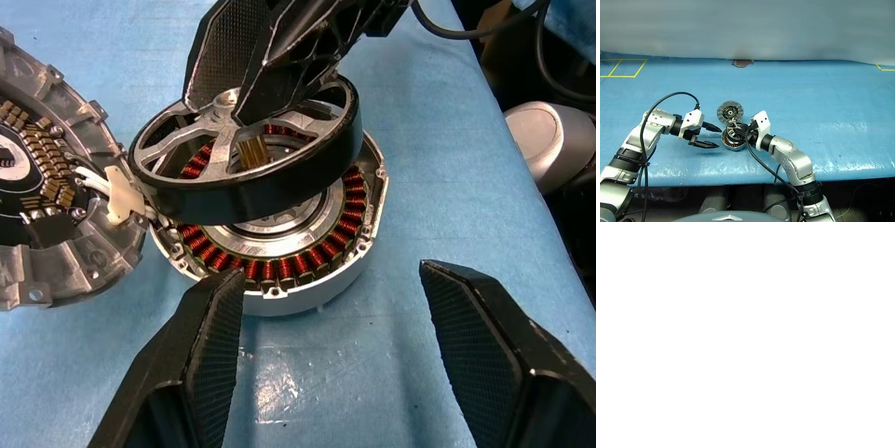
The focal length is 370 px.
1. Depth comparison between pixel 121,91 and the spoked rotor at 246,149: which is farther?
pixel 121,91
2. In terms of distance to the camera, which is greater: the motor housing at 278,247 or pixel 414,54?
pixel 414,54
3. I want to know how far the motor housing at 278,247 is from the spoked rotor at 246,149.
1.3 in
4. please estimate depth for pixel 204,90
4.5 in
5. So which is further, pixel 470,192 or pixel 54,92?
pixel 470,192
